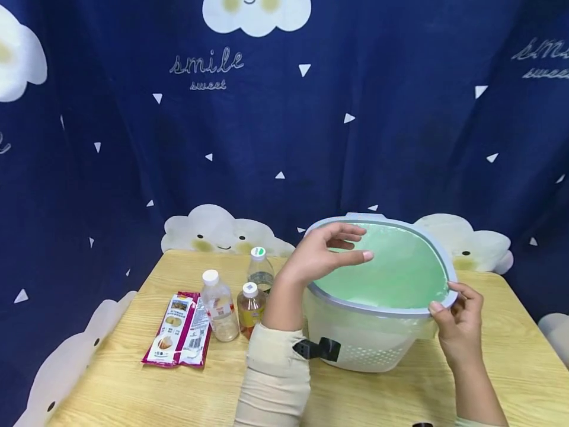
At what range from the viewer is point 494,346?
2.112ft

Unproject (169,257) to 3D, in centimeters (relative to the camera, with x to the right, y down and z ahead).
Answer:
(-36.8, 15.5, 88.1)

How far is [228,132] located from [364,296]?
497mm

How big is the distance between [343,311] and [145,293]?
58.4 cm

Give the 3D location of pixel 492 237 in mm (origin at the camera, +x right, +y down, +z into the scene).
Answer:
(515, 67, 755)

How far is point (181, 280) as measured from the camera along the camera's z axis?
2.676 ft

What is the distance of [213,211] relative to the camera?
2.588 feet

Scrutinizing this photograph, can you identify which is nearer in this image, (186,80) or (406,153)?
(186,80)

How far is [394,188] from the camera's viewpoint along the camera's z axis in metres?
0.697

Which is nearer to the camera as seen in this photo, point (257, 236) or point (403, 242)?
point (403, 242)

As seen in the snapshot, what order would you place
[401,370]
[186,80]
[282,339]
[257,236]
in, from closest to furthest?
[282,339], [186,80], [401,370], [257,236]

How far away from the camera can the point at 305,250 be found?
36.9 cm

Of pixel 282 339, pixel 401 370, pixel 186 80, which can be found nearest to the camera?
pixel 282 339

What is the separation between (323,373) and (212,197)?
522 millimetres

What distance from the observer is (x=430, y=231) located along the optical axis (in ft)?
2.459

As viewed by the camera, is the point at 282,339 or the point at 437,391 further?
the point at 437,391

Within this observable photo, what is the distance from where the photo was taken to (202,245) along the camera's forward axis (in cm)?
88.5

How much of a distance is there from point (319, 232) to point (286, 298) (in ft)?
0.348

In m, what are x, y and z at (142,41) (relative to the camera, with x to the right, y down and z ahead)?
(-0.262, -0.351, 0.501)

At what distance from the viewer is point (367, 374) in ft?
1.960

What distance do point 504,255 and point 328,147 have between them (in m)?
0.591

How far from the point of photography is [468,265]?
824 millimetres

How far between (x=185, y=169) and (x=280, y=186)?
0.246 m
